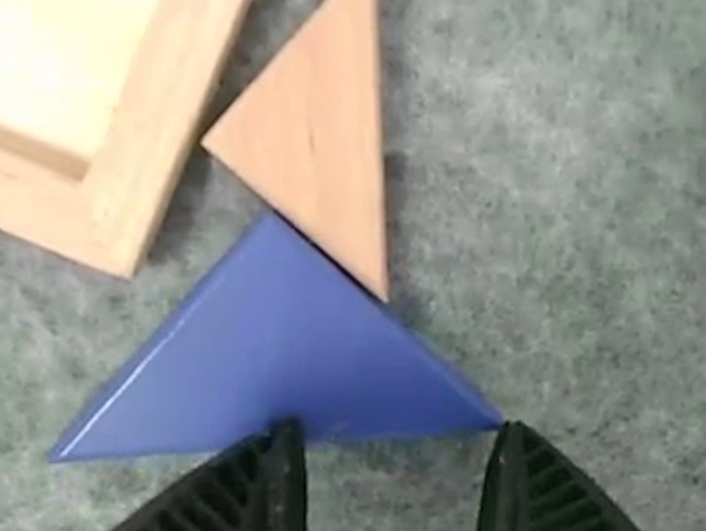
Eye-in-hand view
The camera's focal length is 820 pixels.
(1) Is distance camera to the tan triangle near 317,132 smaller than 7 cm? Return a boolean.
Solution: false
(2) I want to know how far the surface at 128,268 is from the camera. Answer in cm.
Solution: roughly 12 cm
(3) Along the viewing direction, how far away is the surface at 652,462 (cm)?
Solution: roughly 13 cm
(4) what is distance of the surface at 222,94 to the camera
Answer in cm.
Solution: roughly 12 cm
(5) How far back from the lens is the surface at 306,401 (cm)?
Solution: roughly 12 cm
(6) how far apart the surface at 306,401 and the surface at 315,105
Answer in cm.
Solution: roughly 4 cm
